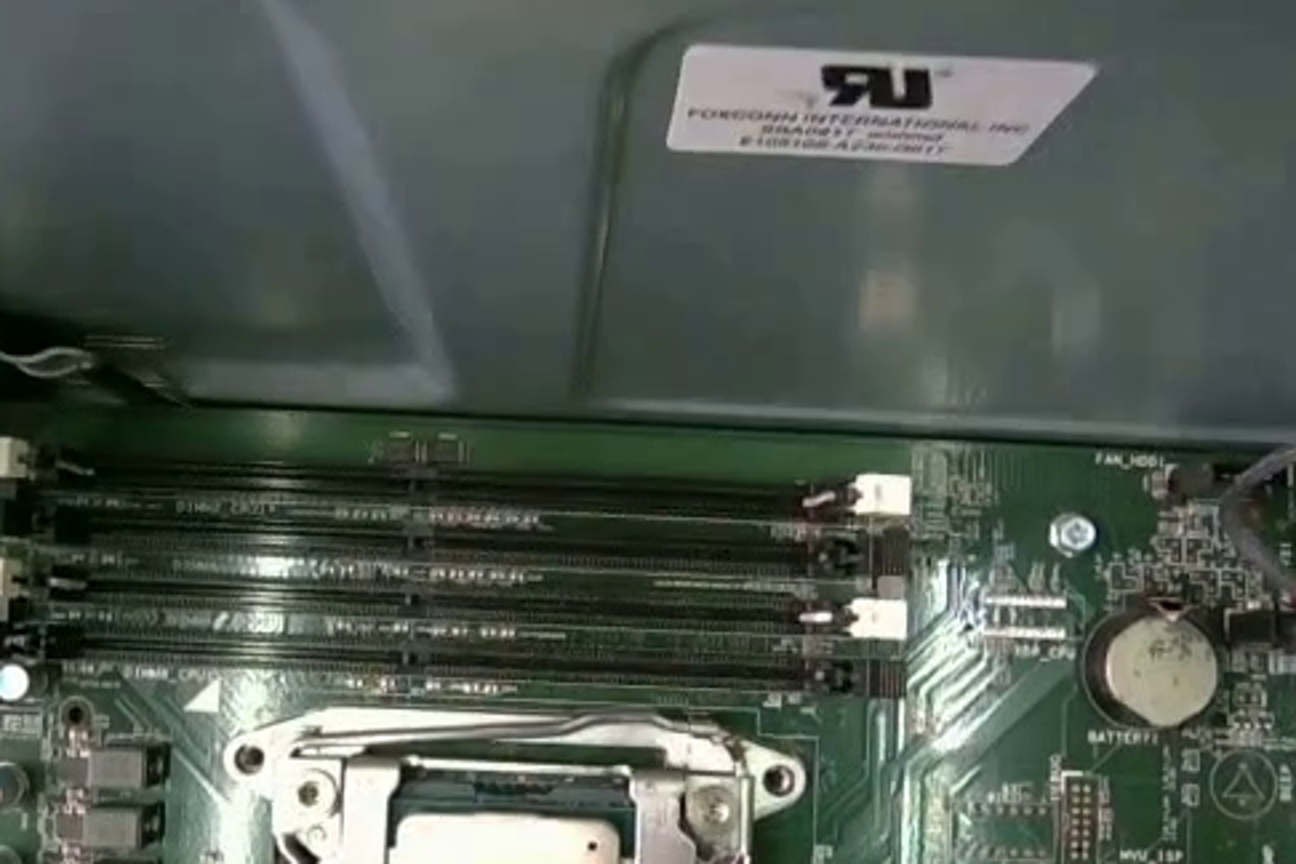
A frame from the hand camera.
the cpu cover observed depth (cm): 18.1
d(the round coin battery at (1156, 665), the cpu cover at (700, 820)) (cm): 8.5
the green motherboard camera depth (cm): 18.8
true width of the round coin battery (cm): 2.3
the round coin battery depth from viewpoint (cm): 18.4
